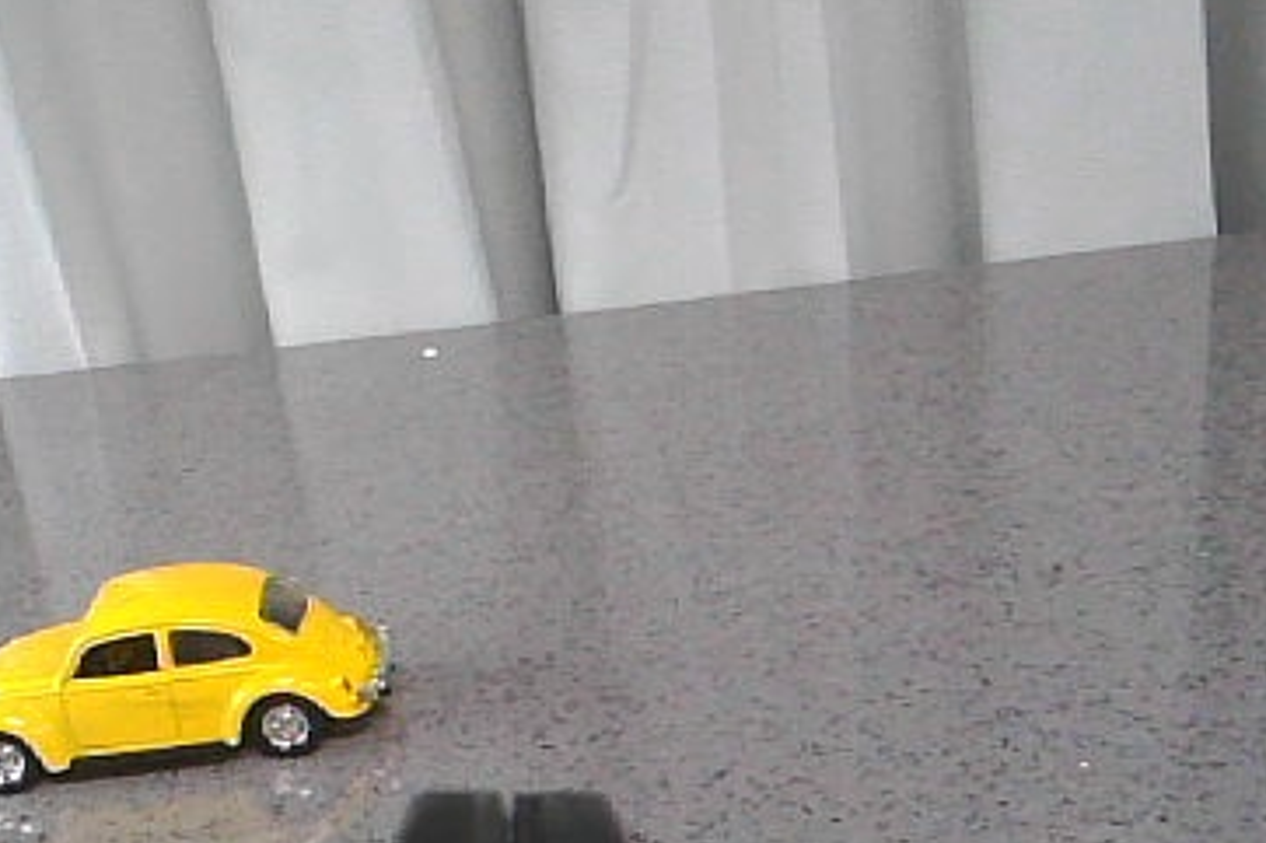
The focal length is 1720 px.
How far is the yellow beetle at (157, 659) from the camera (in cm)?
42.3
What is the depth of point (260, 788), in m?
0.401
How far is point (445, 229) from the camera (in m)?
0.749
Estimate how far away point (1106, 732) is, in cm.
37.5
